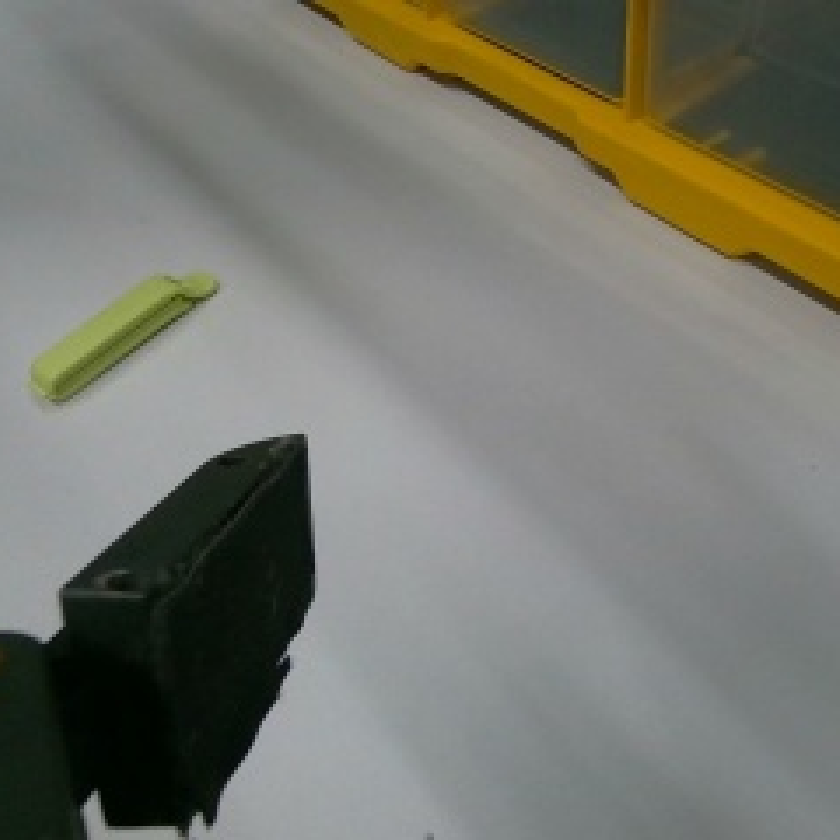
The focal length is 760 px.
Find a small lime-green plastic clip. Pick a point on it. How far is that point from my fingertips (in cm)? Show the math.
Where the fingertips would meet: pixel (587, 478), depth ~ 11.2 cm
Small lime-green plastic clip: pixel (159, 299), depth ~ 25.4 cm
Ahead = object depth - fingertip depth = 25.4 - 11.2 = 14.2 cm
Right of the fingertips ~ -13.2 cm
Down from the fingertips ~ -5.0 cm
Distance = sqrt(ahead**2 + right**2 + down**2) = sqrt(14.2**2 + (-13.2)**2 + (-5.0)**2) = 20.0 cm
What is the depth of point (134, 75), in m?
0.37
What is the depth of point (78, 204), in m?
0.31
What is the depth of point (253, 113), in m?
0.34
